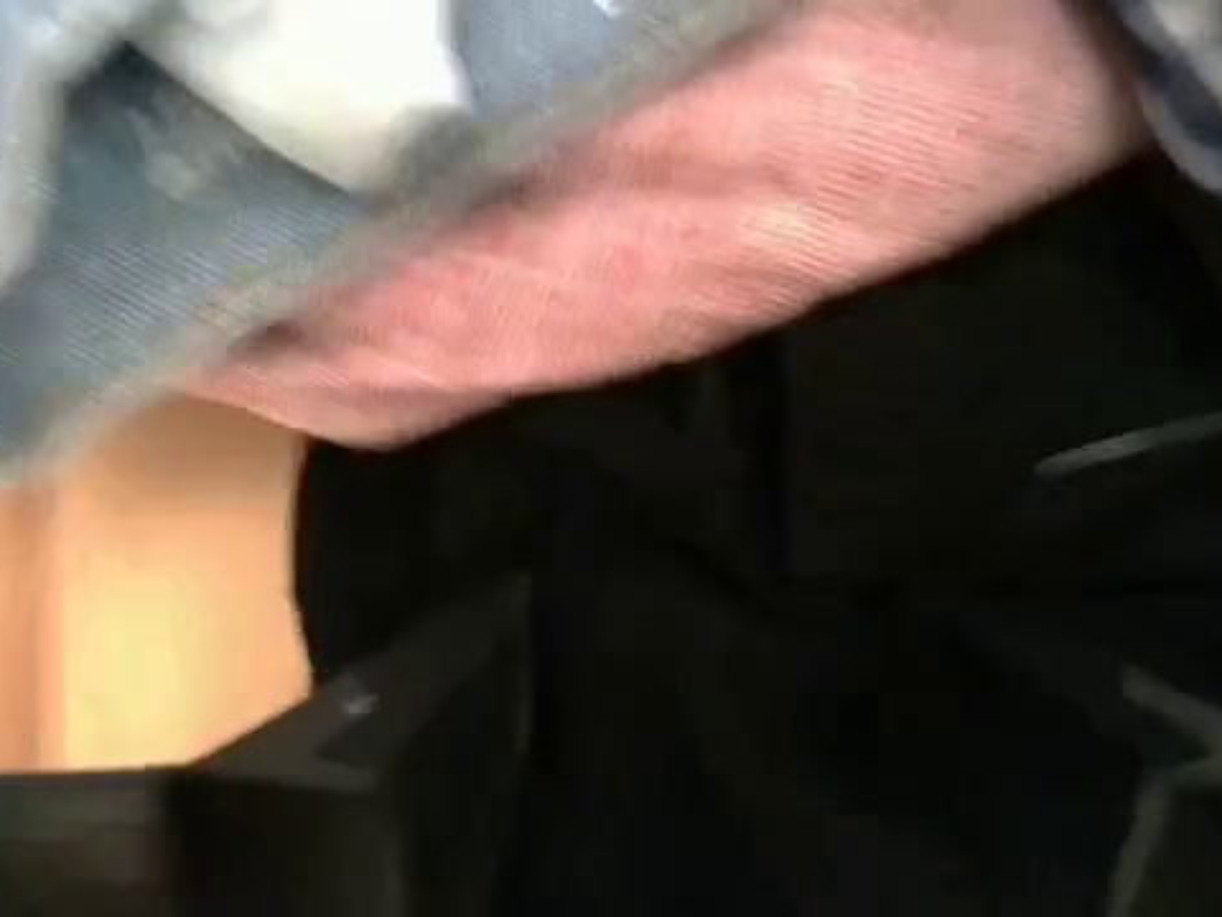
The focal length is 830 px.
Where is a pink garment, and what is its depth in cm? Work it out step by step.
Pixel: (915, 113)
Edges: (607, 131), (723, 346)
Size in pixels = sqrt((723 - 607)^2 + (346 - 131)^2) = 244 px
Real size ≈ 2.5 cm
Depth = focal length * real size / size in pixels = 830 * 2.5 / 244 = 8.5 cm
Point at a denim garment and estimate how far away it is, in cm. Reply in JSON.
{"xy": [70, 233], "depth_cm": 7.8}
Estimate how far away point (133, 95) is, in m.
0.075
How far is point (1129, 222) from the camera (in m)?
0.094
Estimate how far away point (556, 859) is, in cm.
9.4
